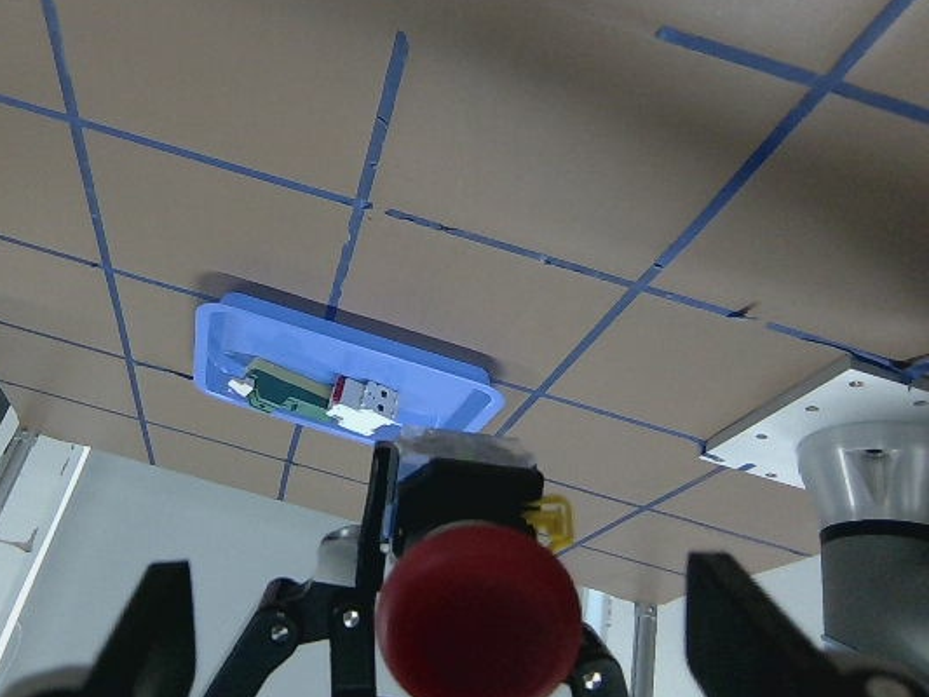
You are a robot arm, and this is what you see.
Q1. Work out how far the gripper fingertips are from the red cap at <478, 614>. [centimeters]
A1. 1.2

